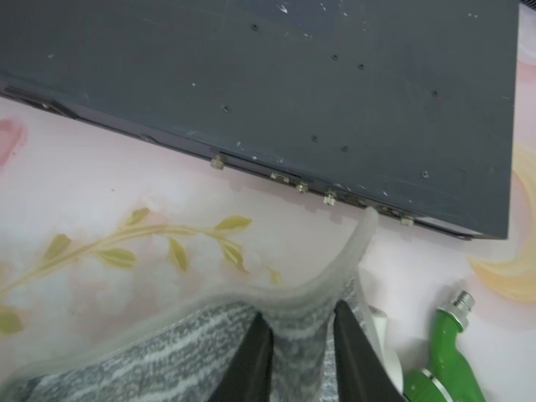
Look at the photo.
how far do the fingers have to go forward to get to the green plastic tap at (x=447, y=382)
[a] 8.9 cm
[b] 4.3 cm
Answer:
b
which way to nudge the arm for the green plastic tap at (x=447, y=382), left or right
[a] right
[b] left
Answer:
a
